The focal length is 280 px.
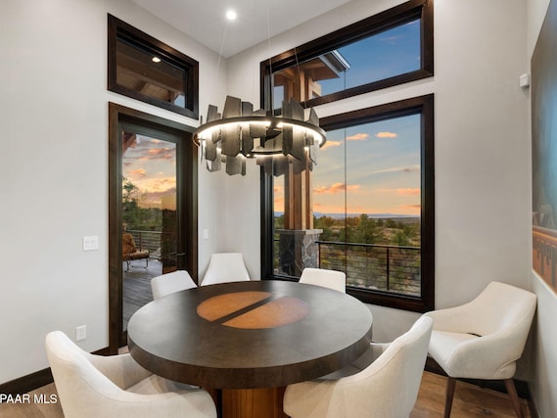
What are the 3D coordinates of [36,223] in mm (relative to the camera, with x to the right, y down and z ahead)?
(-1938, 118, 2240)

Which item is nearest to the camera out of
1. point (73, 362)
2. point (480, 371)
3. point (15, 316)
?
point (73, 362)

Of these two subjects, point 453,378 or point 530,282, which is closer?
point 453,378

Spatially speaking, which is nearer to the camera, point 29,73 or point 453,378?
point 453,378

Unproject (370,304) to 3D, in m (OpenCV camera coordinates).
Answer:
(0.91, 0.95, 2.84)

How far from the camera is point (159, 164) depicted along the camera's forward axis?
10.9 feet

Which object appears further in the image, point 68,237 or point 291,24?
point 291,24

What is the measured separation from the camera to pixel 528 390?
2.12 metres

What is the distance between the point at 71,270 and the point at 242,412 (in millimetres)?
1976

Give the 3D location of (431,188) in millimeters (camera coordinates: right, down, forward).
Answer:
(1353, -182, 2548)

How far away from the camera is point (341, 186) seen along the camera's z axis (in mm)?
3272

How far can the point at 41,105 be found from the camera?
7.55 feet

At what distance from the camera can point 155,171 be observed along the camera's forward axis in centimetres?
328

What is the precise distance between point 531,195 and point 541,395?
1.31 metres

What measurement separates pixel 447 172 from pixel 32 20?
3.66 meters

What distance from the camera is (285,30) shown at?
3.47 metres

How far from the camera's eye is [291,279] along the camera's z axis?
3.53 m

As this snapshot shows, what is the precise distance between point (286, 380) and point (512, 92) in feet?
8.57

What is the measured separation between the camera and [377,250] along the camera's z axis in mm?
3009

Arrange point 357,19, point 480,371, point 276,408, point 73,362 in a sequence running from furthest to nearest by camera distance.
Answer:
point 357,19
point 480,371
point 276,408
point 73,362

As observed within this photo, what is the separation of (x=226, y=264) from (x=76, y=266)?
1615mm

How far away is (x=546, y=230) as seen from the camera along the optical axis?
61.6 inches

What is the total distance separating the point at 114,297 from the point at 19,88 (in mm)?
1920
